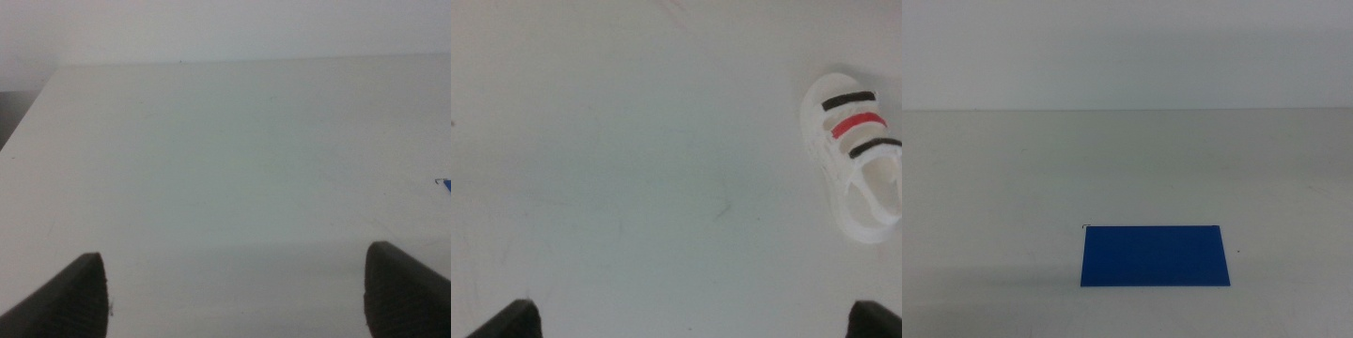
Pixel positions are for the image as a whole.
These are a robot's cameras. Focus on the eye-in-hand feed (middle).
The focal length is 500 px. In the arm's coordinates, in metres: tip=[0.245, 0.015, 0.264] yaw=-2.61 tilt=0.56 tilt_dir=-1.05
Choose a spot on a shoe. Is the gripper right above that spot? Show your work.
Shoe: pixel (856, 156)
Spot straight below the gripper: (674, 313)
Gap right in the image ≈ 0.124 m
Gap up in the image ≈ 0.108 m
Image right, in the arm's axes = (cos(yaw), sin(yaw)) = (cos(-2.61), sin(-2.61)) = (-0.862, -0.507)
Image up, in the arm's axes = (-sin(yaw), cos(yaw)) = (0.507, -0.862)
Move = gap right × image right + gap up × image up = 0.124 × (-0.862, -0.507) + 0.108 × (0.507, -0.862) = (-0.052, -0.156) m
Target = tip + move = (0.245, 0.015) + (-0.052, -0.156) = (0.193, -0.141) m
Distance to move = √((-0.052)² + (-0.156)²) = 0.164 m
Lined up (within 0.02 m)? 0.164 ≥ 0.02, so no
